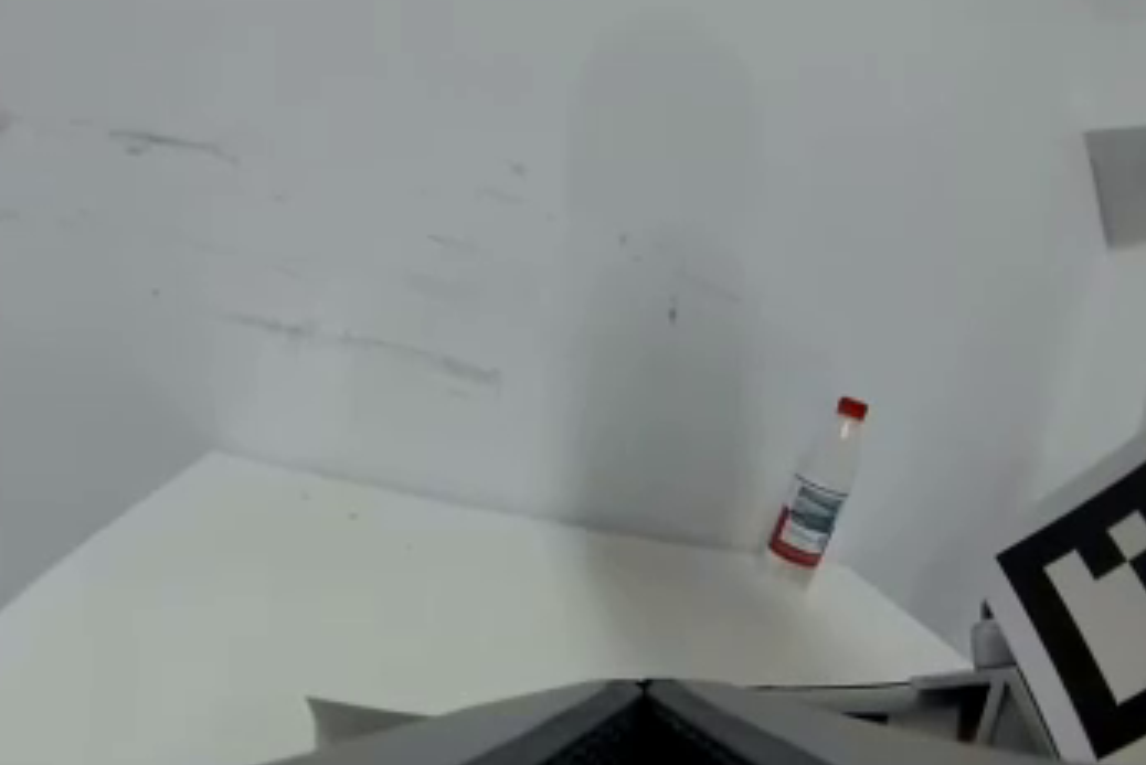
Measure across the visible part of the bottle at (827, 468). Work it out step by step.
True span ≈ 19.1 cm
Edges: (791, 560), (854, 403)
Apparent span = √((854 - 791)² + (560 - 403)²) = 169 px
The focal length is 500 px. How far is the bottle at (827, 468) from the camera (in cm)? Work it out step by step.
Depth = focal length × true span / apparent span = 500 × 19.1 / 169 = 56.5 cm
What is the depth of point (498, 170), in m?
0.465
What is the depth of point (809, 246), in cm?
58.4
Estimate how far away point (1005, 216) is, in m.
0.677
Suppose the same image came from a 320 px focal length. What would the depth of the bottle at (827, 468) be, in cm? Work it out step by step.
Depth = focal length × true span / apparent span = 320 × 19.1 / 169 = 36.2 cm
